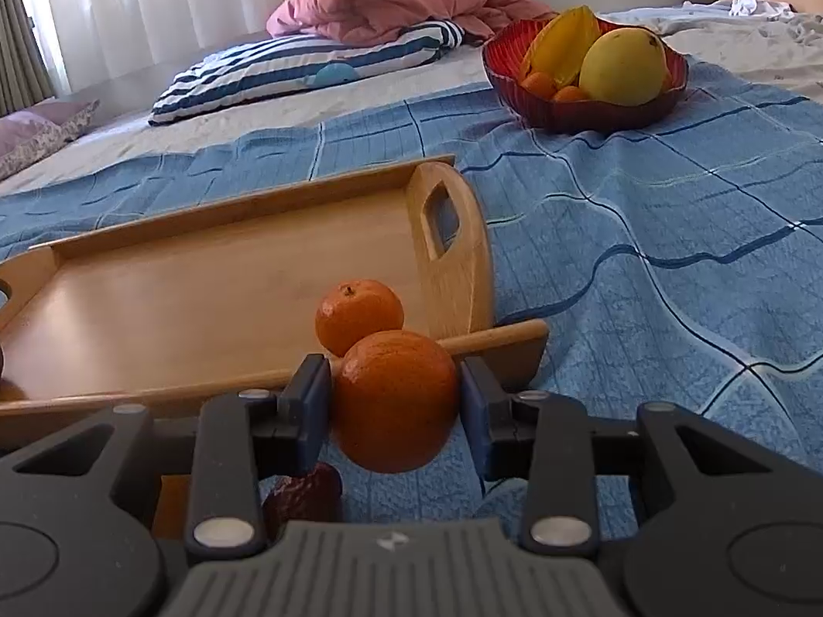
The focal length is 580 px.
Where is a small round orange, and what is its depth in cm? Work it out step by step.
Pixel: (356, 309)
Endpoints: (316, 332), (395, 294)
Apparent span = √((395 - 316)² + (332 - 294)²) = 88 px
True span ≈ 3.7 cm
Depth = focal length × true span / apparent span = 580 × 3.7 / 88 = 24.4 cm
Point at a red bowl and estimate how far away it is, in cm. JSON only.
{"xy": [507, 46], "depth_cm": 62.6}
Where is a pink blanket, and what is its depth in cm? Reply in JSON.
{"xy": [356, 8], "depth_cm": 118.5}
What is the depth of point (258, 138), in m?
0.70
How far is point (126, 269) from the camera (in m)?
0.40
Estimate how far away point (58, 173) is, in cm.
100.5
